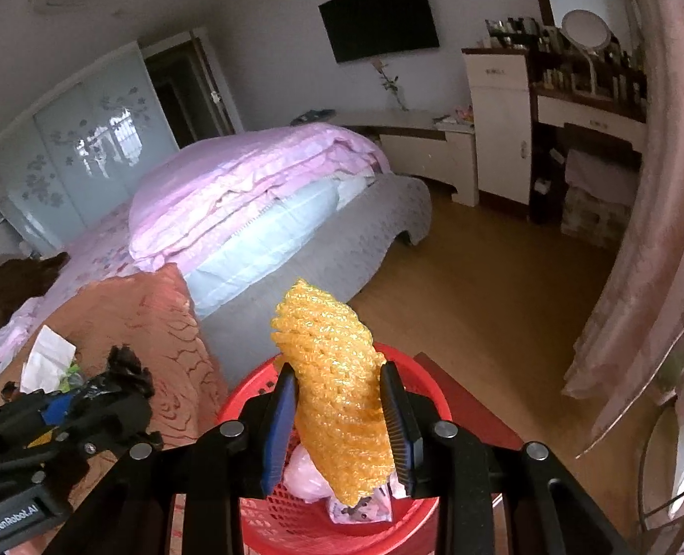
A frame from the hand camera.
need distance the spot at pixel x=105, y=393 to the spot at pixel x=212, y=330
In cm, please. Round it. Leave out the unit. 77
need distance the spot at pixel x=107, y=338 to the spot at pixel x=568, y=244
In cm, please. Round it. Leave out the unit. 149
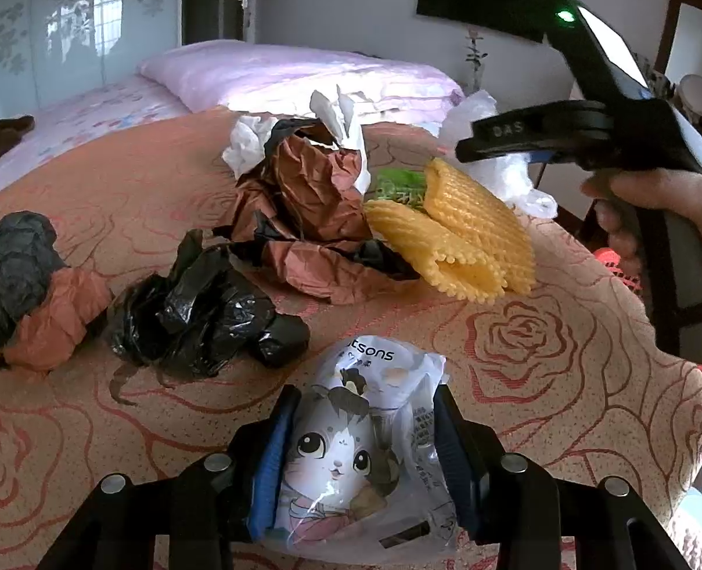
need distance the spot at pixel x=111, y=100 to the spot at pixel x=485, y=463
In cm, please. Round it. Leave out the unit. 170
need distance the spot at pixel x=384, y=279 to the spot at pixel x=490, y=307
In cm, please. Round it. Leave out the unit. 7
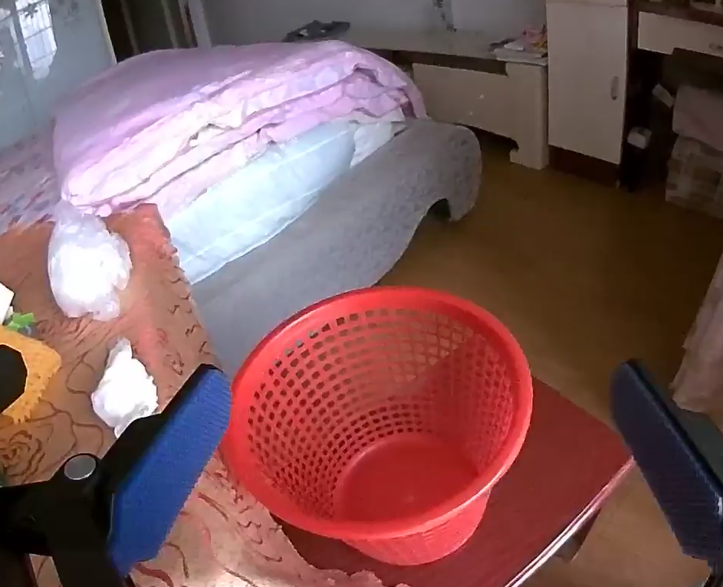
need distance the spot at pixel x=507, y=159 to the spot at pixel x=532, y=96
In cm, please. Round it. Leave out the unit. 28
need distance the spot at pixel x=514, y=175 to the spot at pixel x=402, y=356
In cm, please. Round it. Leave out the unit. 132
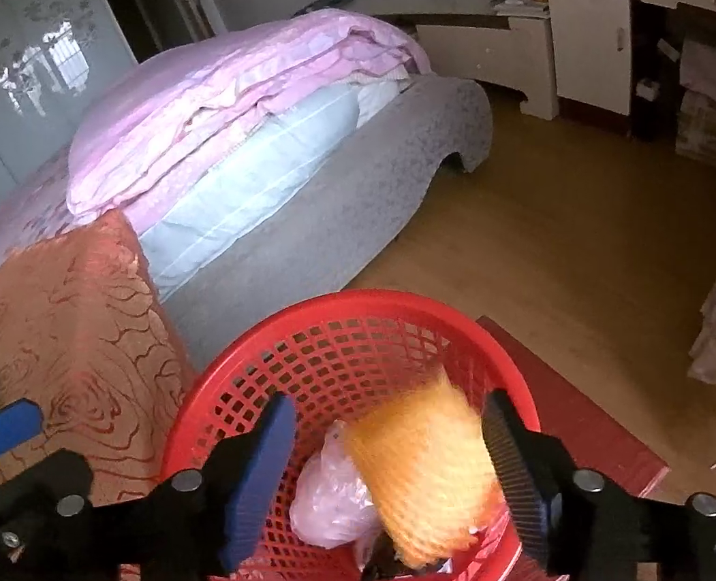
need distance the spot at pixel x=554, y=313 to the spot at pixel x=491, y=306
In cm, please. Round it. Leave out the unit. 14
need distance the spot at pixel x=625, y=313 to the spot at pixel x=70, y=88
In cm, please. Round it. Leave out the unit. 398
